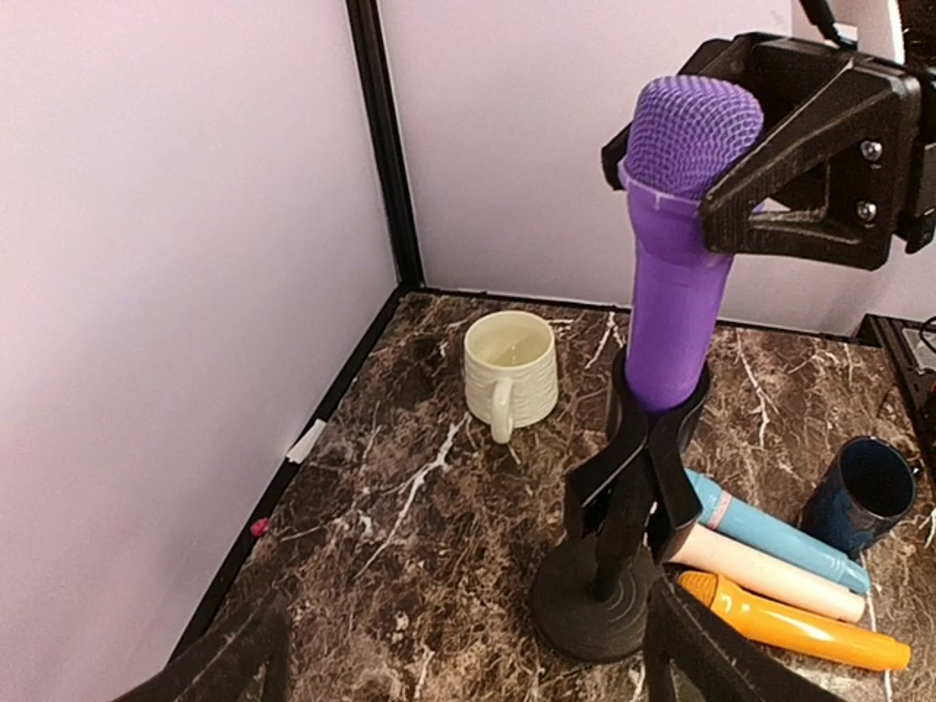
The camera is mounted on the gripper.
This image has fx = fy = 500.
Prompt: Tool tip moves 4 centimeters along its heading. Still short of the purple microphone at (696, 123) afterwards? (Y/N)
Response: Y

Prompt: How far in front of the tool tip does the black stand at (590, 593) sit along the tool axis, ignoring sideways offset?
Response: 7.1 inches

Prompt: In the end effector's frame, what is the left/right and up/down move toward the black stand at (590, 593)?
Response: right 3.9 inches / down 8.7 inches

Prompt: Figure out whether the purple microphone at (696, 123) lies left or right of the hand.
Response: right

